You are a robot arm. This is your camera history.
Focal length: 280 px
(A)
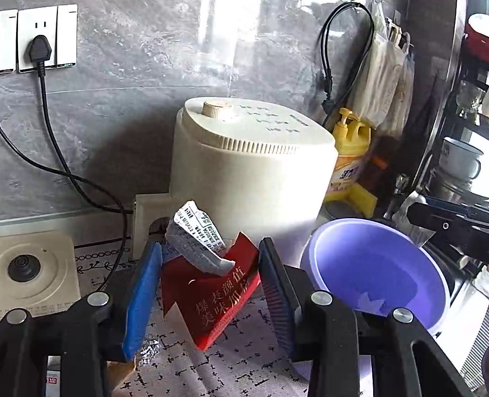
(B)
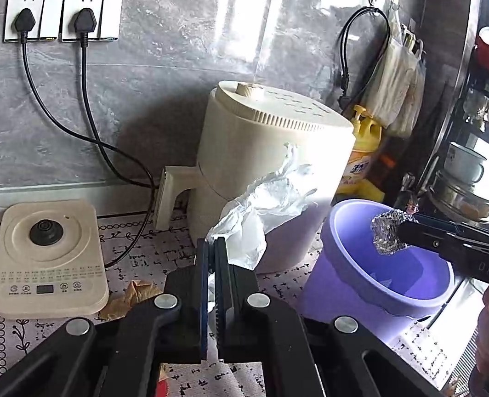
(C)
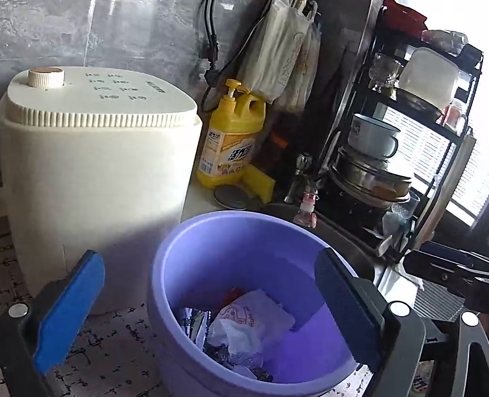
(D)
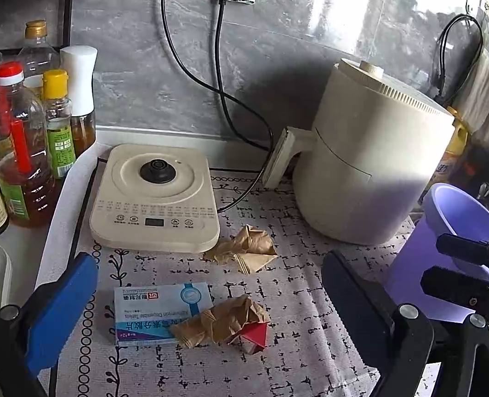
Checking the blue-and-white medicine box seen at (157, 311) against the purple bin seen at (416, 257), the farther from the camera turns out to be the purple bin.
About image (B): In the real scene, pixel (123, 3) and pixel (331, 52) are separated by 44.9 cm, point to point.
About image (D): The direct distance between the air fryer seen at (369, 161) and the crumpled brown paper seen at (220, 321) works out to 27.2 cm.
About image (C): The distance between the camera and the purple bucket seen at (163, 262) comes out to 20.2 cm.
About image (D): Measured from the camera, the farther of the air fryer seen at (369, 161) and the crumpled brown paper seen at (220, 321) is the air fryer.
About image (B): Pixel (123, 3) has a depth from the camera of 30.8 cm.
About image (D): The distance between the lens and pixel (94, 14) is 32.2 cm.
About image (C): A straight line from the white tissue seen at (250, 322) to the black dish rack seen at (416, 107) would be 58.4 cm long.
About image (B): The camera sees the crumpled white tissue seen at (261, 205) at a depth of 14.5 cm.
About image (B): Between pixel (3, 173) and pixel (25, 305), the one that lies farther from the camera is pixel (3, 173).
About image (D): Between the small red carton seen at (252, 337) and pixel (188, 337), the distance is 6.2 cm.
